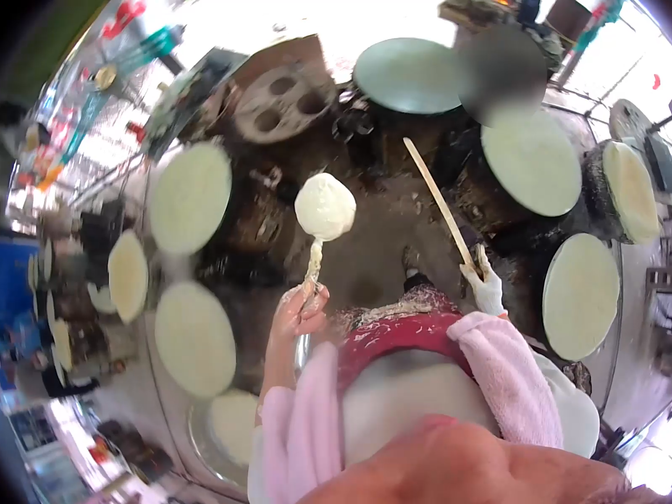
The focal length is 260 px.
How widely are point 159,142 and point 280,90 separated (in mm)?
534

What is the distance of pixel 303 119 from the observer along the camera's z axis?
73.2 centimetres

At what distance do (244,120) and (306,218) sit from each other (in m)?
0.597

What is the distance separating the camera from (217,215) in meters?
0.714

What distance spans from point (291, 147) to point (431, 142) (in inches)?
19.88

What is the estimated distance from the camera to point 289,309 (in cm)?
36.1

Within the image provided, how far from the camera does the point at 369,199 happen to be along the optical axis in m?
1.486

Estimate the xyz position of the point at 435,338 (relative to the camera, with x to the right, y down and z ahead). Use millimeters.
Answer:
(122, 105, 289)

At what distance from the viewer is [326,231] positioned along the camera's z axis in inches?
17.34

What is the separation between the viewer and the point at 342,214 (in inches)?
17.21

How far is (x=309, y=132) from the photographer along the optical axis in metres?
0.748

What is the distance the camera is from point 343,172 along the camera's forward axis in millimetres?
1124

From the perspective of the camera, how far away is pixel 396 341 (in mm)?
283

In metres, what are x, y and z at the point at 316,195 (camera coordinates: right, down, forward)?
(-0.034, -0.097, 0.437)

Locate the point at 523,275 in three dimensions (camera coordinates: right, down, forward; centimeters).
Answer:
(64.6, 7.2, 71.8)
